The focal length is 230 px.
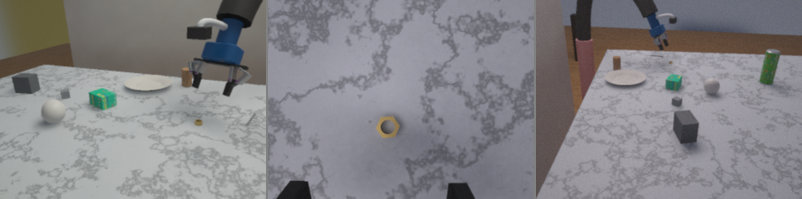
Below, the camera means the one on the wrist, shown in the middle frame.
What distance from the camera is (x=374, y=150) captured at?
178 millimetres

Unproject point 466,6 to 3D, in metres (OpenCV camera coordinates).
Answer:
(0.053, -0.075, 0.193)

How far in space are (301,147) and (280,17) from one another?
10.9 centimetres

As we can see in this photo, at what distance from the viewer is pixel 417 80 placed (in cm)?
18.5

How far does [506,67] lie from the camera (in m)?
0.187

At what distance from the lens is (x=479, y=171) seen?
0.177 m

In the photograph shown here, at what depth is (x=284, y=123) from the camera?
7.07 inches

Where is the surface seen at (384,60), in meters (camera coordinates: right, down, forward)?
(-0.014, -0.031, 0.187)

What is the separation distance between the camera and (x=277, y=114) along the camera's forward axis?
0.592 feet

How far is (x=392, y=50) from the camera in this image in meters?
0.188

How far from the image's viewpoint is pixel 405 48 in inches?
7.40

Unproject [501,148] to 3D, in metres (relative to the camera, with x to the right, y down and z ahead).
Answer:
(0.080, 0.039, 0.179)

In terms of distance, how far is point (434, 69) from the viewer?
186mm
